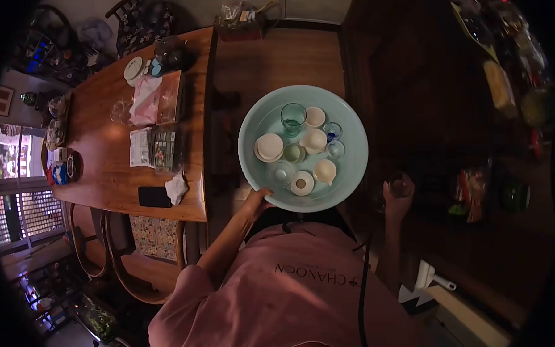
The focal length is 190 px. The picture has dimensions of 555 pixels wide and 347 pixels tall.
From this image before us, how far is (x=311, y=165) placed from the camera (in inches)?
25.46

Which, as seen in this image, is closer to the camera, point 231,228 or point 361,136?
point 231,228

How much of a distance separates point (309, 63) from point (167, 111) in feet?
5.40

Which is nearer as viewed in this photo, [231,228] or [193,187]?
[231,228]

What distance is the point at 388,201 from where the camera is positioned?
425 millimetres

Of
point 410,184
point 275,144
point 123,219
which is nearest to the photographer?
point 410,184

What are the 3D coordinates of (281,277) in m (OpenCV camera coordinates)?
(0.005, 0.146, 0.237)

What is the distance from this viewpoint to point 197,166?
0.62 meters

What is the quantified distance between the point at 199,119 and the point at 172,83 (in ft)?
0.56

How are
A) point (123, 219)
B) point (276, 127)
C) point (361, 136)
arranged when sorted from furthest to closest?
1. point (123, 219)
2. point (276, 127)
3. point (361, 136)

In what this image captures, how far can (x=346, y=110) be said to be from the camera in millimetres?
557

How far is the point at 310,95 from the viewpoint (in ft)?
1.89

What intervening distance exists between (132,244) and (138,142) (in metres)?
0.77

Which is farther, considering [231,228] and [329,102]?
[329,102]

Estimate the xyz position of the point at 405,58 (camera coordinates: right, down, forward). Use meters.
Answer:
(0.856, -0.755, 0.873)

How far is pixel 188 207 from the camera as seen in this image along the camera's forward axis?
2.037 feet

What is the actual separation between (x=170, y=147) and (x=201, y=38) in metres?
0.48

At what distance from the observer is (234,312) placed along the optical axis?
0.17 meters

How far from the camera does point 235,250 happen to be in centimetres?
43.3

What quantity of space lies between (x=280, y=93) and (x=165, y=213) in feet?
1.97

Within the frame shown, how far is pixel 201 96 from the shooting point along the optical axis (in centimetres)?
61.1

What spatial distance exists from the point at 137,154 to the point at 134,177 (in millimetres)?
155

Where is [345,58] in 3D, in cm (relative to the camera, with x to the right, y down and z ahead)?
(53.7, -90.9, 123.4)
